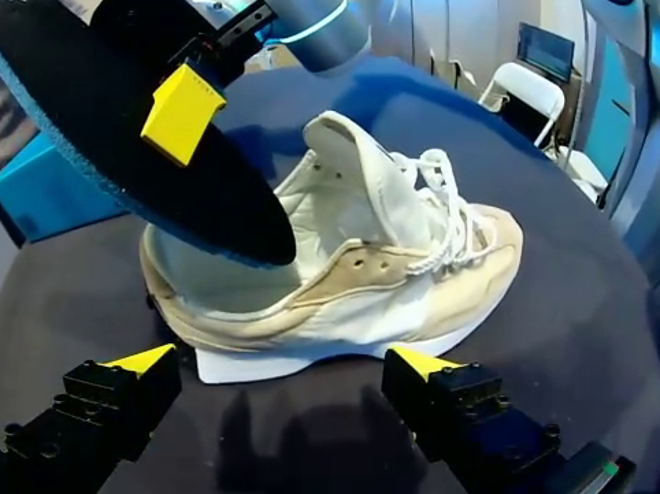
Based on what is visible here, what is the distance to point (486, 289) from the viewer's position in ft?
0.588

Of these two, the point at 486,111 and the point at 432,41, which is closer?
the point at 486,111

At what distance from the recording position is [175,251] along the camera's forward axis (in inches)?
5.44

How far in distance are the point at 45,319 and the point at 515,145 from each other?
745mm

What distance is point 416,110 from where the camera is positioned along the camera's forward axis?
0.502m

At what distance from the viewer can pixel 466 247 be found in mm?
171

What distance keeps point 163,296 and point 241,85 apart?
748 millimetres

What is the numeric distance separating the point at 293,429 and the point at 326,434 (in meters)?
0.023

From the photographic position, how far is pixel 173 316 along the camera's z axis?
140 mm

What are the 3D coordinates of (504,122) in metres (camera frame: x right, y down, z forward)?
(0.370, -0.246, 0.477)

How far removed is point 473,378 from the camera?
0.075 meters

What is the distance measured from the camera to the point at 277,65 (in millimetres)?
1914

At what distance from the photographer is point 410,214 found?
13.1 cm

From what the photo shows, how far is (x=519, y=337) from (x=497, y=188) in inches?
8.27

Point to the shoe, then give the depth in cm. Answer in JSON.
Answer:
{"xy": [396, 249], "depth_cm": 13.0}

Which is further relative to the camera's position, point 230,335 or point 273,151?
point 273,151

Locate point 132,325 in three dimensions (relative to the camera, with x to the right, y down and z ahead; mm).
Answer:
(-182, 76, 219)

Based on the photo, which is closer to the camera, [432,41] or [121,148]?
[121,148]
